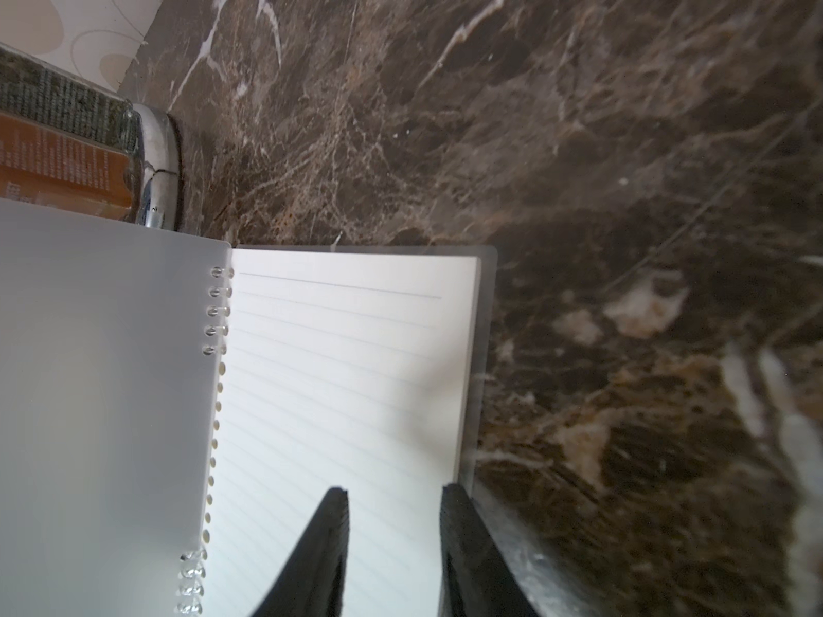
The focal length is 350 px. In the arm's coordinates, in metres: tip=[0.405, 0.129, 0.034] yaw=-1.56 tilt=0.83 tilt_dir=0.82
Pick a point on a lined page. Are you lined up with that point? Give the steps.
Lined page: pixel (342, 397)
Going straight down, the gripper lands at: (431, 481)
Offset right in the image ≈ -0.039 m
Offset up in the image ≈ 0.020 m
Image right, in the arm's axes = (cos(yaw), sin(yaw)) = (cos(-1.56), sin(-1.56)) = (0.011, -1.000)
Image up, in the arm's axes = (-sin(yaw), cos(yaw)) = (1.000, 0.011)
Move = offset right · image right + offset up · image up = -0.039 · (0.011, -1.000) + 0.020 · (1.000, 0.011) = (0.020, 0.039) m
Goal = tip + move = (0.405, 0.129) + (0.020, 0.039) = (0.425, 0.168) m
Distance to move = √(0.020² + 0.039²) = 0.044 m
Lined up (within 0.02 m)? 0.044 ≥ 0.02, so no
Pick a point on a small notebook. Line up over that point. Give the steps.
Small notebook: pixel (150, 384)
Going straight down, the gripper lands at: (431, 481)
Offset right in the image ≈ -0.125 m
Offset up in the image ≈ 0.021 m
Image right, in the arm's axes = (cos(yaw), sin(yaw)) = (cos(-1.56), sin(-1.56)) = (0.011, -1.000)
Image up, in the arm's axes = (-sin(yaw), cos(yaw)) = (1.000, 0.011)
Move = offset right · image right + offset up · image up = -0.125 · (0.011, -1.000) + 0.021 · (1.000, 0.011) = (0.020, 0.125) m
Goal = tip + move = (0.405, 0.129) + (0.020, 0.125) = (0.425, 0.254) m
Distance to move = √(0.020² + 0.125²) = 0.127 m
Already lined up (within 0.02 m)? 0.127 ≥ 0.02, so no
